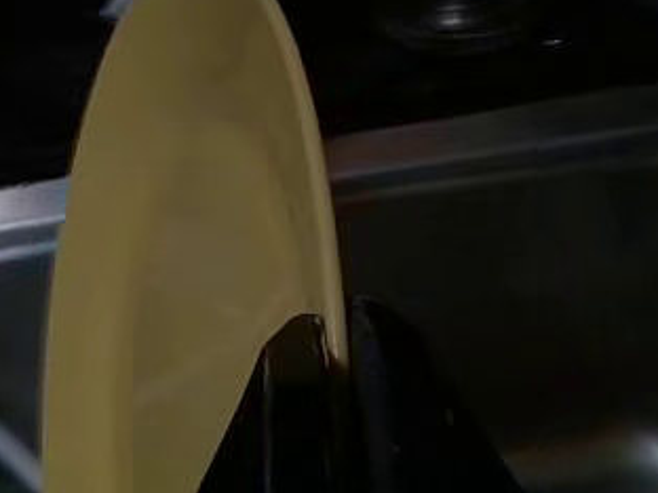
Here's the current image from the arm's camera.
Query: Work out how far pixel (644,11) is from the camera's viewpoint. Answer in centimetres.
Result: 39
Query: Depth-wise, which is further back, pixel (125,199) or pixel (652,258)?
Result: pixel (652,258)
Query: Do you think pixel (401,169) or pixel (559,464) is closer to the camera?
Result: pixel (401,169)
